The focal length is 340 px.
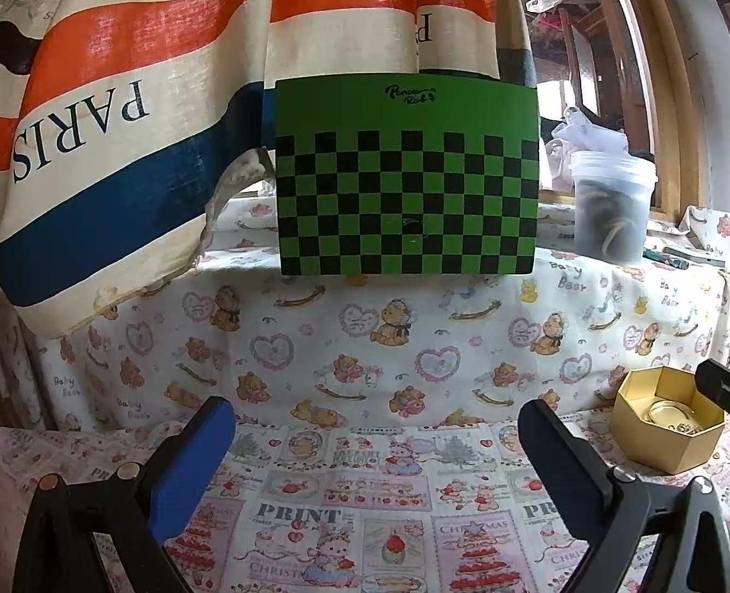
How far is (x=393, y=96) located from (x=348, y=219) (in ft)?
0.28

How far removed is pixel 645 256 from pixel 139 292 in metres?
0.54

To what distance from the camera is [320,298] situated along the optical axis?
0.809 ft

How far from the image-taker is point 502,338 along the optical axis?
0.828 ft

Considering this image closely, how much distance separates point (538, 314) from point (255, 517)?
256 millimetres

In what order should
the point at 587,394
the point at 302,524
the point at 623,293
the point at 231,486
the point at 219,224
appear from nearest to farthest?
the point at 302,524 → the point at 231,486 → the point at 623,293 → the point at 587,394 → the point at 219,224

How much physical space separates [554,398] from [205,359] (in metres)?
0.32

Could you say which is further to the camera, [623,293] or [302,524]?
[623,293]

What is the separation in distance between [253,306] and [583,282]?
10.52 inches

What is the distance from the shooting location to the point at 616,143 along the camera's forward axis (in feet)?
1.23

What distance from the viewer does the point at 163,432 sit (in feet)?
0.85

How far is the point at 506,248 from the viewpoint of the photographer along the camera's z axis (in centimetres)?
21.0

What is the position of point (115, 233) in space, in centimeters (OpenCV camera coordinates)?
(-19.1, -4.9, 20.2)

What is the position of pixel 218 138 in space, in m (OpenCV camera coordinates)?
(-0.116, -0.126, 0.227)

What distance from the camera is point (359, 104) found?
18.3 cm

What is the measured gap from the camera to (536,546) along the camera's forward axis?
14.2cm

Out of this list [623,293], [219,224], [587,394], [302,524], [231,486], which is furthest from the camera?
[219,224]

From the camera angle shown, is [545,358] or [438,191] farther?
[545,358]

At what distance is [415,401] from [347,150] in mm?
202

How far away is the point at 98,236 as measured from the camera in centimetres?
19.3

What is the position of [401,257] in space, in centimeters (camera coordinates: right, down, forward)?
(2.3, -2.5, 21.5)

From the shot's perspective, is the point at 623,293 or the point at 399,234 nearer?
the point at 399,234

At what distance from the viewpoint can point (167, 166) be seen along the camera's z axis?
0.21 m
